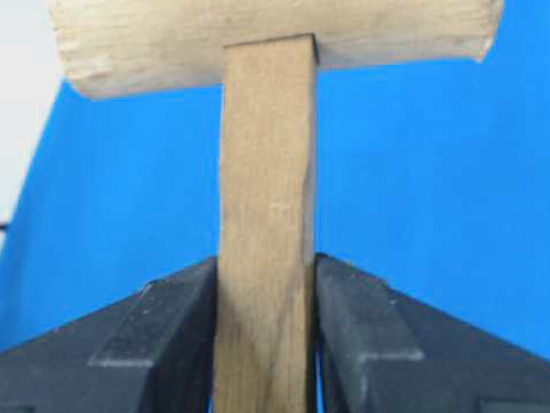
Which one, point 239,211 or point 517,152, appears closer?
point 239,211

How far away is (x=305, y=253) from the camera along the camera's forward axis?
0.137m

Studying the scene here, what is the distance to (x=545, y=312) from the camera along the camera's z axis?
0.302 m

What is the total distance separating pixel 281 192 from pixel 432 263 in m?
0.198

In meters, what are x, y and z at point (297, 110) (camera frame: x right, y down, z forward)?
(0.004, -0.018, 0.144)

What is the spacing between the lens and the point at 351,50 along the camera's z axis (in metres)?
0.154

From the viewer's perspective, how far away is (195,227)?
1.178 ft

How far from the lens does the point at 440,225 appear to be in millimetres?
332

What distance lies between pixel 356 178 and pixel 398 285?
5.9 centimetres

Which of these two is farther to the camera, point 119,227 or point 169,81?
point 119,227

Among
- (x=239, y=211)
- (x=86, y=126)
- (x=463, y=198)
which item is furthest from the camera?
(x=86, y=126)

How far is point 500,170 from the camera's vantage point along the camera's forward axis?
340 mm

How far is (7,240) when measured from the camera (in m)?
0.377

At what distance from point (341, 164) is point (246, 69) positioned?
0.698 ft

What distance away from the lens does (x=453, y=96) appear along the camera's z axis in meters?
0.366

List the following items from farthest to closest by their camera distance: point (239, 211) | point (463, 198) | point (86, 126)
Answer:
point (86, 126), point (463, 198), point (239, 211)

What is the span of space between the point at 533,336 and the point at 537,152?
0.088m

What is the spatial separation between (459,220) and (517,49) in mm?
100

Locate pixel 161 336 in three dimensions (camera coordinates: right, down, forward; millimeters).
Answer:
(-14, 16, 93)

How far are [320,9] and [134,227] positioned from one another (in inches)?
9.32

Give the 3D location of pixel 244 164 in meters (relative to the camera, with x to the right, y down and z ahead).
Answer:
(-0.006, -0.008, 0.144)

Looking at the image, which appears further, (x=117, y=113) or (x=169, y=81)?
(x=117, y=113)

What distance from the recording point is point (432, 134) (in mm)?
358
